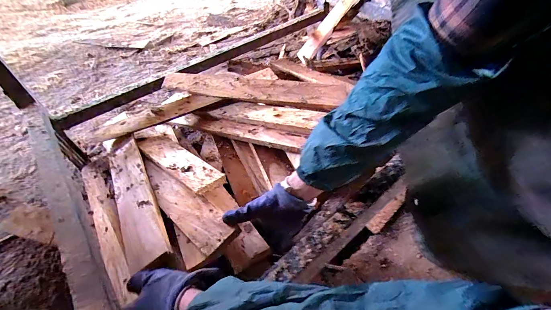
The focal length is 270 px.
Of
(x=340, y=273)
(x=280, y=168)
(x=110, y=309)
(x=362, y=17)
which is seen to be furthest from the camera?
(x=362, y=17)

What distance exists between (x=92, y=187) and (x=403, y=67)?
664 millimetres

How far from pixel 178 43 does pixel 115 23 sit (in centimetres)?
55.6

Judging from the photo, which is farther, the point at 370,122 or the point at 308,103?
the point at 308,103

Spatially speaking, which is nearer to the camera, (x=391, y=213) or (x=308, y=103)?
(x=391, y=213)

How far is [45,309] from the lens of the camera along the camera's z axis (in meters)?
0.53

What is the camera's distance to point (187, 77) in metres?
0.72

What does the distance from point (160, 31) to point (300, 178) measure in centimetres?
144.0

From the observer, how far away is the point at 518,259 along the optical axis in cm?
34.6

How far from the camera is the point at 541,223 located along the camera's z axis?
33.4 cm

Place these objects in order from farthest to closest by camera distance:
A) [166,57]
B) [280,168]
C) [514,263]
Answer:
[166,57] > [280,168] > [514,263]

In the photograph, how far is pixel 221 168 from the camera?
689 mm

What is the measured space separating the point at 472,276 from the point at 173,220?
49.5cm

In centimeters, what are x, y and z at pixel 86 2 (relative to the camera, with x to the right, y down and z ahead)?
(-122.5, -99.3, 172.9)

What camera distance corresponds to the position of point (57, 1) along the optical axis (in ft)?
5.59

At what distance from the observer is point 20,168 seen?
31.71 inches

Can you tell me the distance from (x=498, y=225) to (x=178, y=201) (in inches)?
20.83

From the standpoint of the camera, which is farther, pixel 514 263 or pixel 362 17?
pixel 362 17

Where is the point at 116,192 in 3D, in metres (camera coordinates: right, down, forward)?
(-0.340, 0.080, 0.570)

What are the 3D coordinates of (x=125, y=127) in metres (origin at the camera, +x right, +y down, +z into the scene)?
(-0.382, -0.069, 0.678)

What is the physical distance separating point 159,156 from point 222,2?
4.989 feet

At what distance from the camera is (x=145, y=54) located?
1256 mm

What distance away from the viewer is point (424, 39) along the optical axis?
10.38 inches
